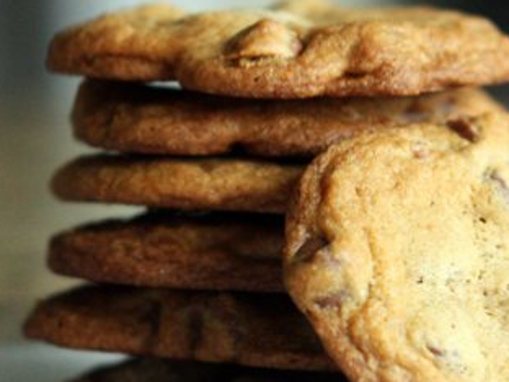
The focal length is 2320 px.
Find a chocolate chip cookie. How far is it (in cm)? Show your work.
Position in the image: (245, 118)
Endpoints: (72, 121), (496, 105)
Span in the image = √((496 − 72)² + (121 − 105)²) = 424 px
Actual span ≈ 7.6 cm
Depth = focal length × actual span ÷ span in the image = 2320 × 7.6 ÷ 424 = 41.6 cm
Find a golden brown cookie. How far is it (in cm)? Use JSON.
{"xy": [292, 51], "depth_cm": 40.9}
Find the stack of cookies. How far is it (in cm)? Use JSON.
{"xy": [359, 262], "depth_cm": 38.6}
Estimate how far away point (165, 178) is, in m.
0.412
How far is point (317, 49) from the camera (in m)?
0.408
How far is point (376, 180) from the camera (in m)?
0.395
